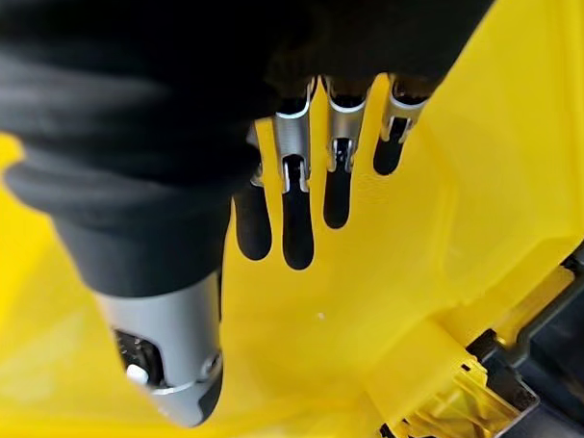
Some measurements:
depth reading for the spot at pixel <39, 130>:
4.5 cm
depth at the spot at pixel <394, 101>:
11.8 cm
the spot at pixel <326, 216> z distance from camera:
16.0 cm
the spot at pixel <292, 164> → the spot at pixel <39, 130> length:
9.1 cm
